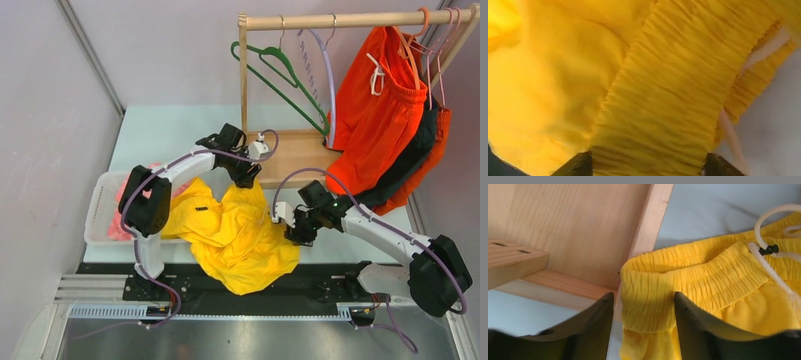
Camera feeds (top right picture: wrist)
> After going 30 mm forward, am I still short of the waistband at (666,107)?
nope
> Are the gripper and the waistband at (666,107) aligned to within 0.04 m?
yep
